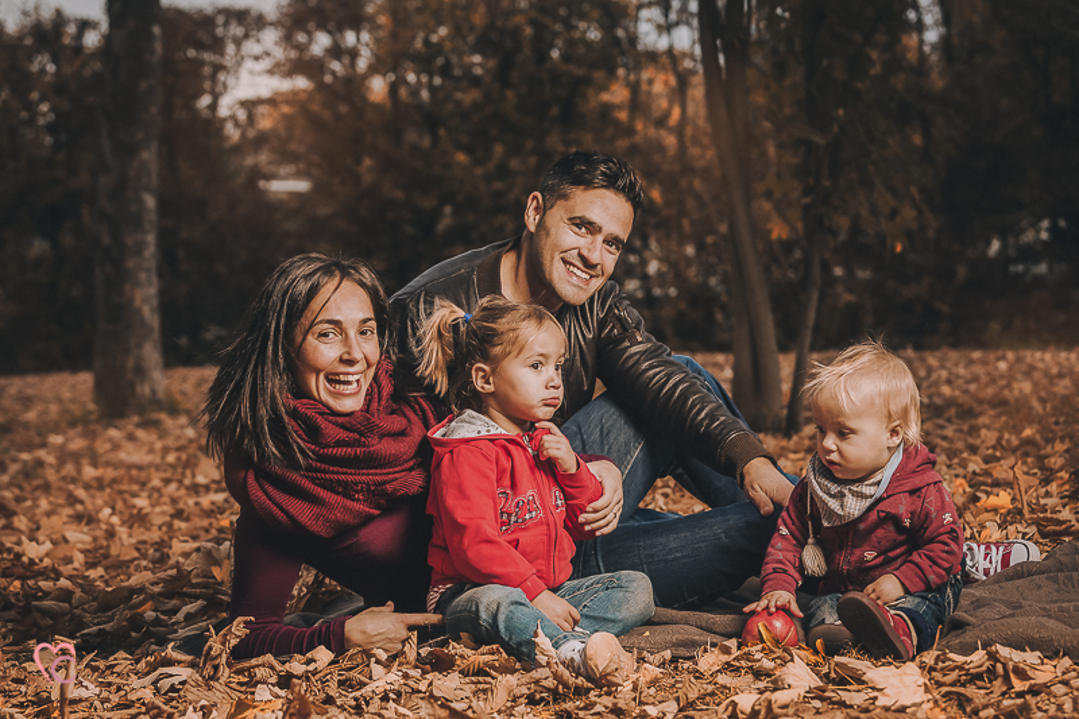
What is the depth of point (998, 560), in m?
2.805
